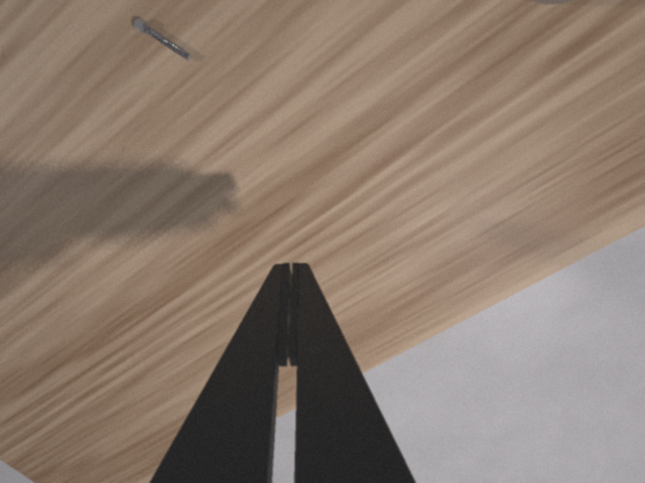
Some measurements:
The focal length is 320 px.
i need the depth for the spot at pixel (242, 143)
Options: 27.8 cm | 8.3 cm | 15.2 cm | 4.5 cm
15.2 cm
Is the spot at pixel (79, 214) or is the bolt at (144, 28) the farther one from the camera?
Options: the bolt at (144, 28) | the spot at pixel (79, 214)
the spot at pixel (79, 214)
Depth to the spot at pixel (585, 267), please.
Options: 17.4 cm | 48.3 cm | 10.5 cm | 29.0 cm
17.4 cm
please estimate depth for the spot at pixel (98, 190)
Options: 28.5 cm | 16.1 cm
16.1 cm
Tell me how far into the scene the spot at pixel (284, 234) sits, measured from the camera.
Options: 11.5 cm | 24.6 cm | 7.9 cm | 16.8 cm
16.8 cm
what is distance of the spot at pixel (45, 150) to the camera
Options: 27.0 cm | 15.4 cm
15.4 cm
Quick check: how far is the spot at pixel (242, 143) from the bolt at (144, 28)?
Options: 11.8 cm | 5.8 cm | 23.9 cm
5.8 cm
